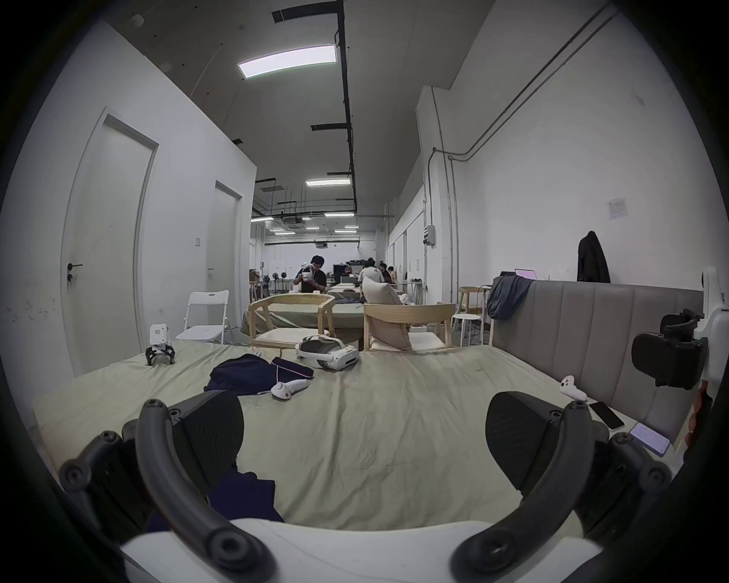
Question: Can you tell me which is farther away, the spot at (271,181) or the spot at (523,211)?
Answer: the spot at (271,181)

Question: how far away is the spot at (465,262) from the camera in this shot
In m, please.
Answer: about 3.57 meters

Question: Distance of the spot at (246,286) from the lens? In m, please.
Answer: about 3.51 meters

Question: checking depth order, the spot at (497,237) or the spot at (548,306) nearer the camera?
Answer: the spot at (548,306)

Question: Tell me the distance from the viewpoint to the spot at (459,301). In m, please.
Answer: about 3.15 meters

